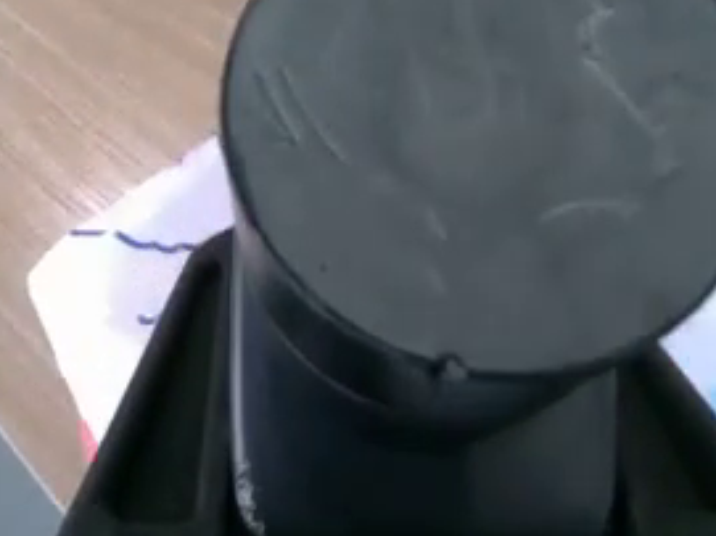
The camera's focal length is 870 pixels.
Is the spot at pixel (122, 27) out past 20 cm from the camera?
yes

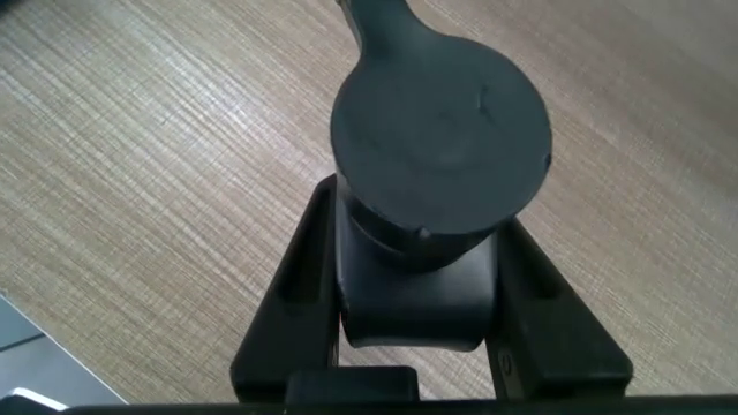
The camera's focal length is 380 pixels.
Is the spot at pixel (108, 39) out past 30 cm from the camera?
no

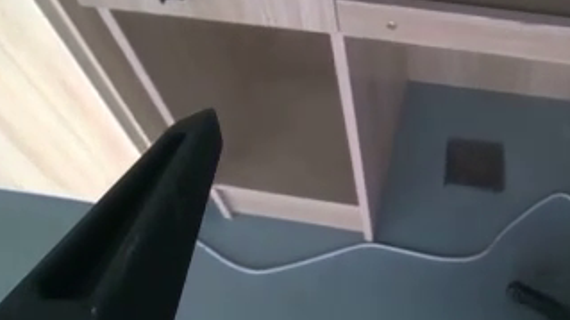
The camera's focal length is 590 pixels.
Is the spot at pixel (215, 25) out past 70 cm from the camera?
yes

